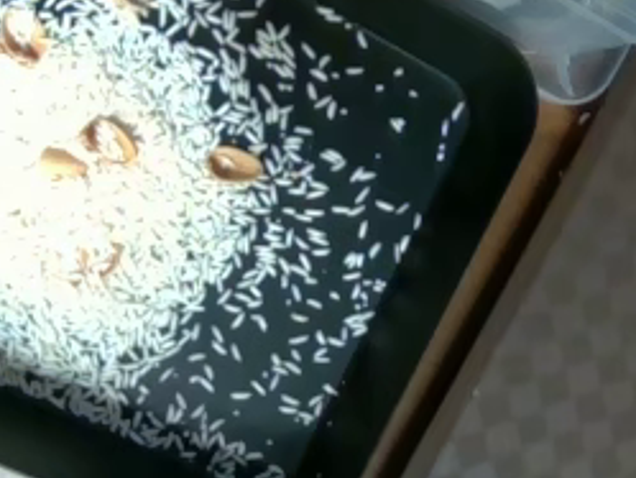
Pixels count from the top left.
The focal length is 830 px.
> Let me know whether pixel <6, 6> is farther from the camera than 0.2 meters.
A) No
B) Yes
B
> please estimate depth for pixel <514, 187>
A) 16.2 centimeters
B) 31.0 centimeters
B
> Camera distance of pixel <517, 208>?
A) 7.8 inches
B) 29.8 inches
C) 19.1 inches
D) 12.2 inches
D
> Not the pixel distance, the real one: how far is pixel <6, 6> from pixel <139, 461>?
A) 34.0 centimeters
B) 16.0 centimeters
B
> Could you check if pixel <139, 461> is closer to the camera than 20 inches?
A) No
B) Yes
B
